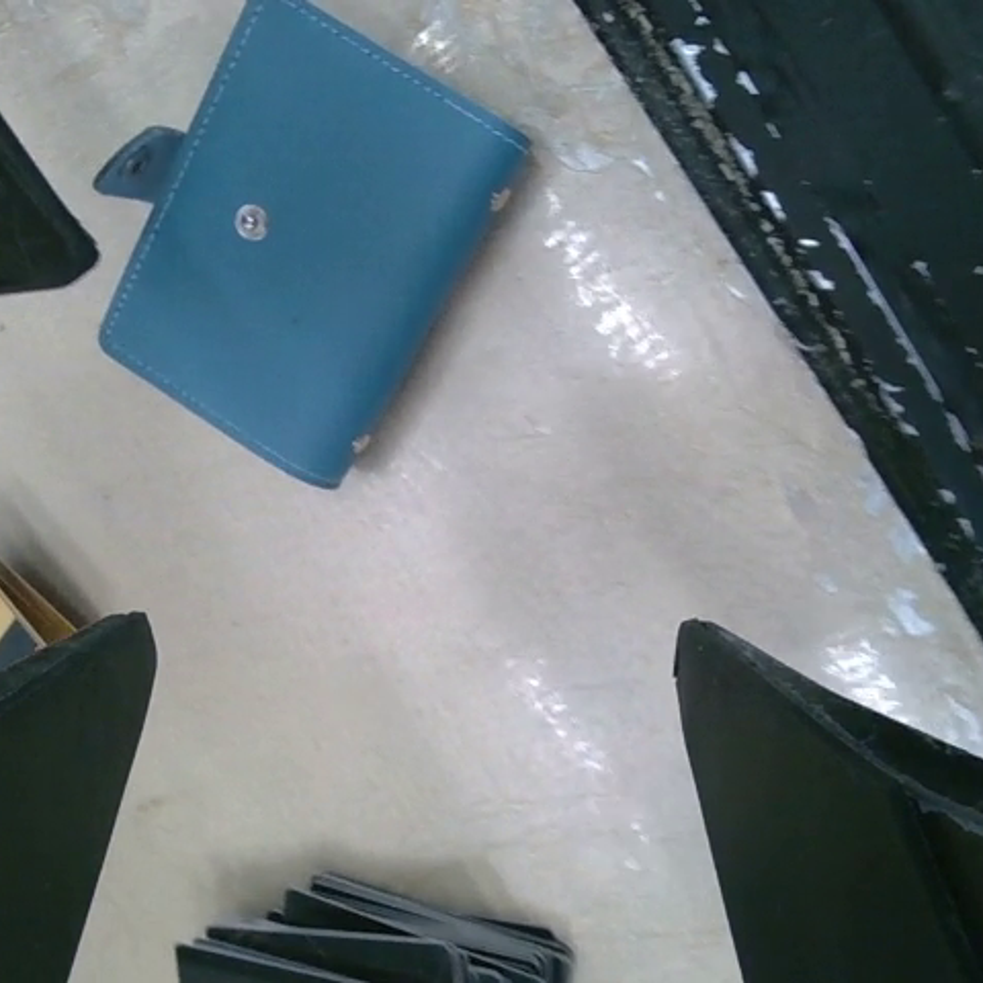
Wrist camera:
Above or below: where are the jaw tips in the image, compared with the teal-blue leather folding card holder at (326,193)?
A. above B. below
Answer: B. below
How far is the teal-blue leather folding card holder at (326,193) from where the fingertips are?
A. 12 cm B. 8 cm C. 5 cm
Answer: A. 12 cm
